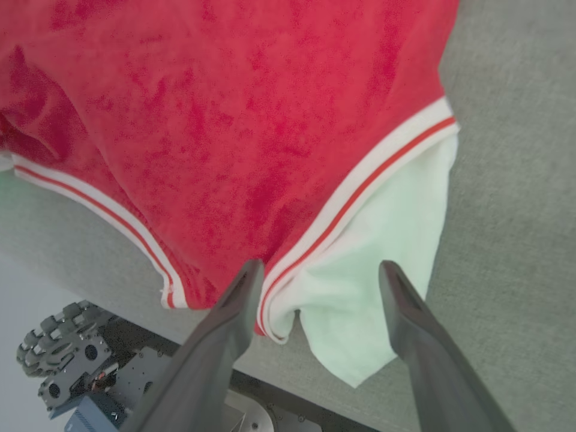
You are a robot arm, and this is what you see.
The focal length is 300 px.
[request] Please report the distance between the lens and pixel 483,160. Round it.
[reply] 14 cm
[request] Camera-to-pixel 4,204 range? Round it.
[reply] 26 cm
[request] How far off is pixel 259,174 from whoever took this picture? Round it.
[reply] 17 cm
[request] Camera-to-pixel 176,72 range? Round it.
[reply] 18 cm
[request] What is the direct line distance between pixel 483,160 and pixel 436,393? Round it.
[reply] 12 cm
